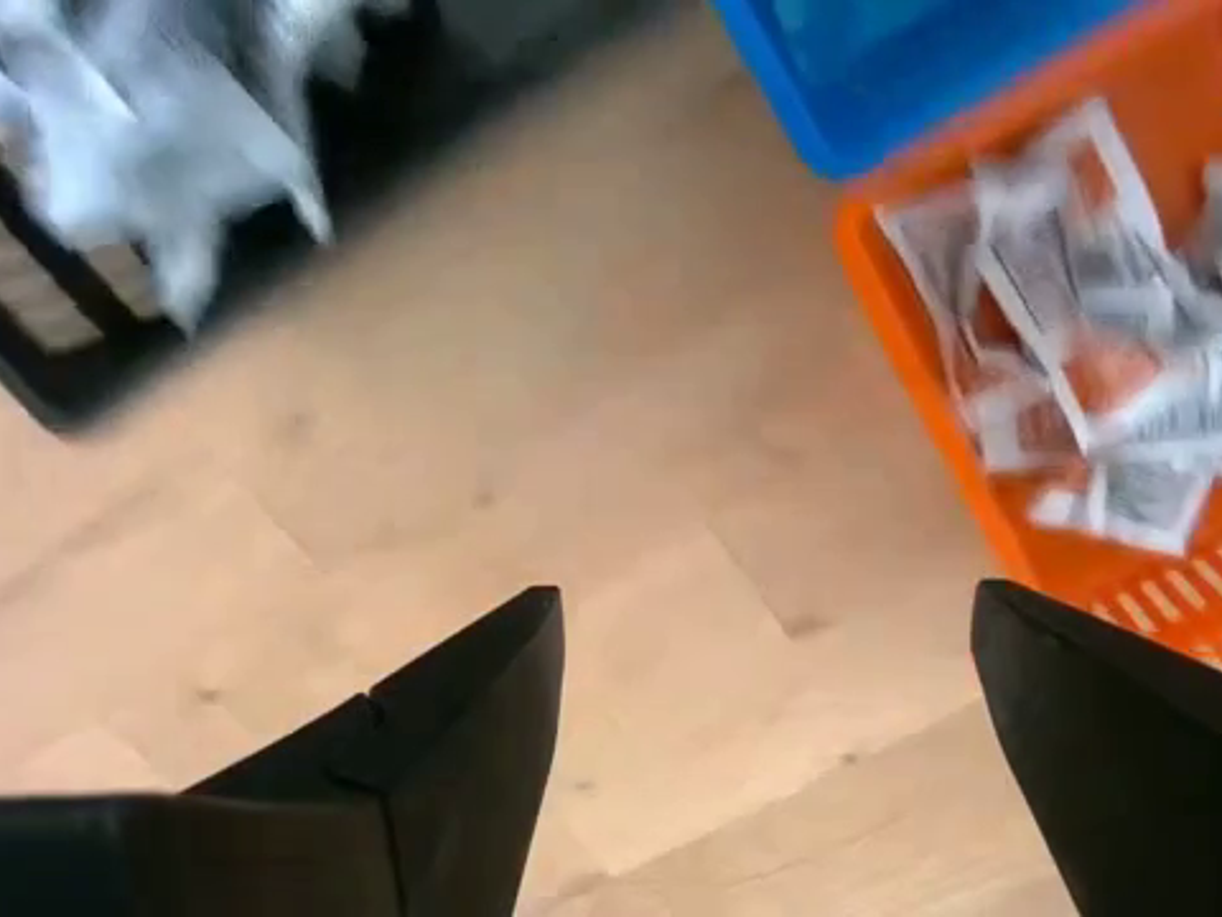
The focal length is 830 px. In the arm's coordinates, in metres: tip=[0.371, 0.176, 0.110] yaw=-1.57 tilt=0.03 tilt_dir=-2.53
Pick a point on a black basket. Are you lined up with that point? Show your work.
Black basket: pixel (44, 284)
Spot straight below the gripper: (719, 383)
Offset right in the image ~ -0.143 m
Offset up in the image ~ 0.032 m
Image right, in the arm's axes = (cos(yaw), sin(yaw)) = (cos(-1.57), sin(-1.57)) = (0.001, -1.000)
Image up, in the arm's axes = (-sin(yaw), cos(yaw)) = (1.000, 0.001)
Move = offset right * image right + offset up * image up = -0.143 * (0.001, -1.000) + 0.032 * (1.000, 0.001) = (0.032, 0.143) m
New position = tip + move = (0.371, 0.176) + (0.032, 0.143) = (0.403, 0.319) m
Distance to move = sqrt(0.032**2 + 0.143**2) = 0.147 m
Lined up (within 0.02 m)? 0.147 >= 0.02, so no
